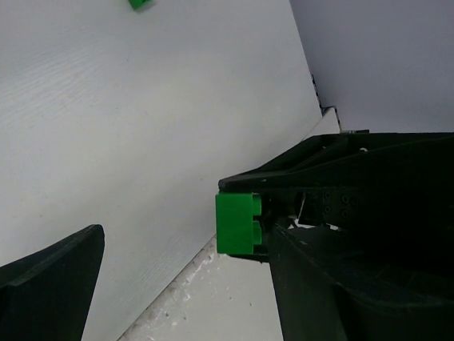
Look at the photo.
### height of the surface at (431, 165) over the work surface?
approximately 12.9 in

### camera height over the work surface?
approximately 14.3 in

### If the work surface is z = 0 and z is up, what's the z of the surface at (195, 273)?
approximately 0.0 in

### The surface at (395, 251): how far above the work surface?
approximately 12.2 in

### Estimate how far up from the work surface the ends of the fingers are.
approximately 9.7 in

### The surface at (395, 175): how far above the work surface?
approximately 12.4 in

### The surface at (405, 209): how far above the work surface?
approximately 12.3 in

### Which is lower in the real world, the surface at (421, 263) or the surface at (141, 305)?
the surface at (141, 305)

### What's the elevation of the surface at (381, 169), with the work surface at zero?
approximately 12.2 in

